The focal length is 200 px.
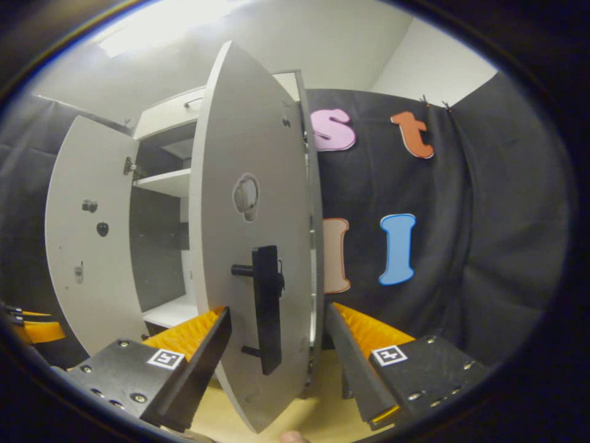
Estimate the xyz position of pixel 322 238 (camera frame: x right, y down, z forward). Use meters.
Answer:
(0.049, 0.034, 0.343)

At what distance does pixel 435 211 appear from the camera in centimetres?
62.1

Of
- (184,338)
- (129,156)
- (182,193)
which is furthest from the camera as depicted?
(182,193)

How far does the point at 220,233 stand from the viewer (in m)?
0.155

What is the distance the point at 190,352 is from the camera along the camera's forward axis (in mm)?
70

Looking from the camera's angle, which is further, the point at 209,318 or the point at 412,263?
the point at 412,263

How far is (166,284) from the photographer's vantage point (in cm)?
53.9

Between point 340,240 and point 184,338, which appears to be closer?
point 184,338

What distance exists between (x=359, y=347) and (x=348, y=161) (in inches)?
27.10

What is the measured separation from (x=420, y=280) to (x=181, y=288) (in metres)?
0.943

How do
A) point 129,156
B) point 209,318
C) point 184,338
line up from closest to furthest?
point 184,338
point 209,318
point 129,156

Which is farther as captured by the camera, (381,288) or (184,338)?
(381,288)

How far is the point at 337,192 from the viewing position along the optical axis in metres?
0.670

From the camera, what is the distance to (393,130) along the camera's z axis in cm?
64.7

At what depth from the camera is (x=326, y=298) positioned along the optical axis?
67.0 centimetres

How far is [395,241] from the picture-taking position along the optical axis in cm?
64.7

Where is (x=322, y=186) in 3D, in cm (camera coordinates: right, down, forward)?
(9.8, -13.9, 67.5)

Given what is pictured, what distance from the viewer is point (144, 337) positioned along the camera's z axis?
34.1cm

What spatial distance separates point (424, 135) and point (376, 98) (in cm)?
28.4

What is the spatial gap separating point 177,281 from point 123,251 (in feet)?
0.960

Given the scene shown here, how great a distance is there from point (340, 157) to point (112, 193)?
742mm

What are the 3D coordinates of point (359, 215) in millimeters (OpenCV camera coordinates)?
(230, -26, 663)

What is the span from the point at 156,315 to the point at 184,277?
0.254 metres
